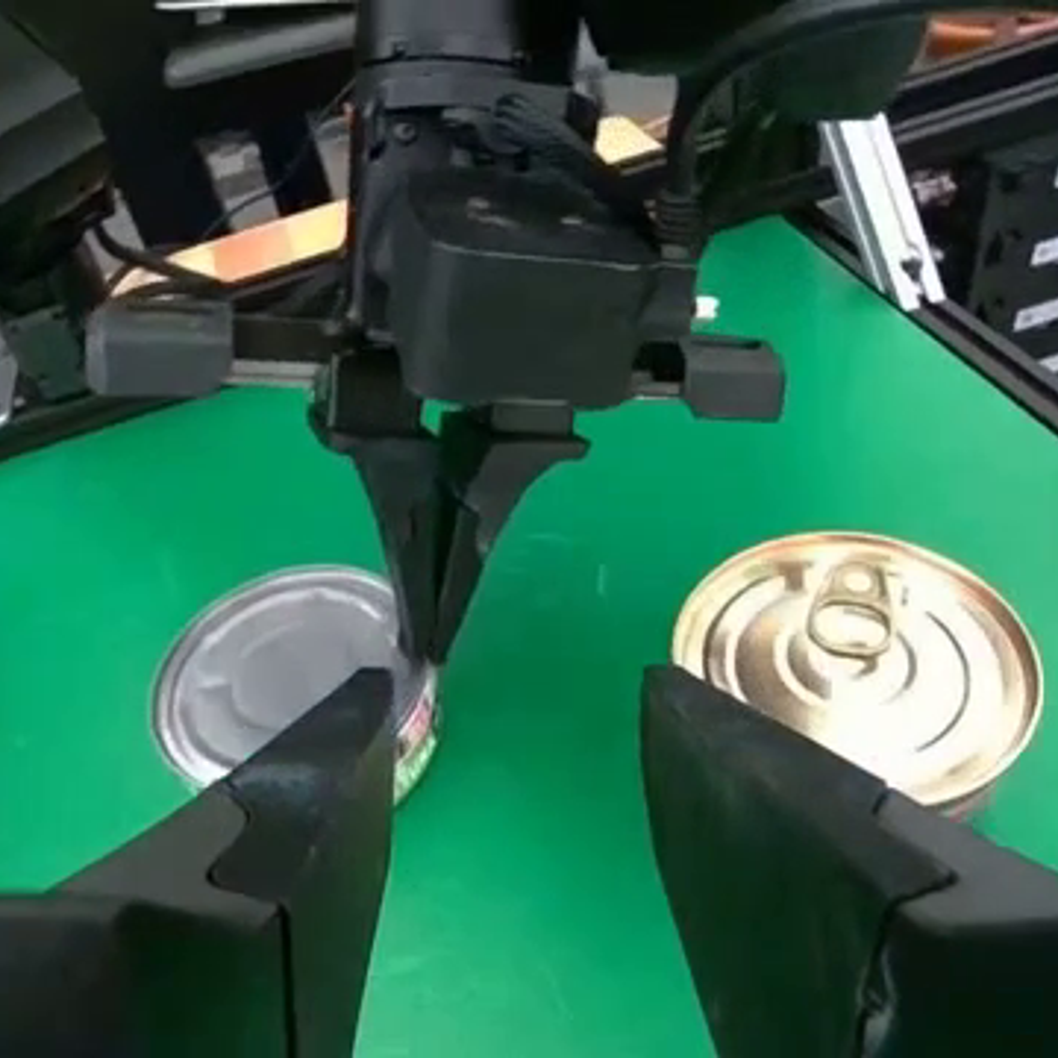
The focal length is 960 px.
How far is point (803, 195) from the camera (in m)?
0.472
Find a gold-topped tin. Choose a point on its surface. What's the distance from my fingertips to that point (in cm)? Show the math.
Where the fingertips would meet: pixel (527, 704), depth ≈ 11.0 cm
Gold-topped tin: pixel (839, 627), depth ≈ 24.1 cm
Forward = object depth - fingertip depth = 24.1 - 11.0 = 13.1 cm
Right of the fingertips ≈ 9.1 cm
Down from the fingertips ≈ 0.4 cm
Distance = √(forward² + right² + down²) = √(13.1² + 9.1² + 0.4²) = 16.0 cm
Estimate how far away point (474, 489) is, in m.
0.261
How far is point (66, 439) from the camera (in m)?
0.459
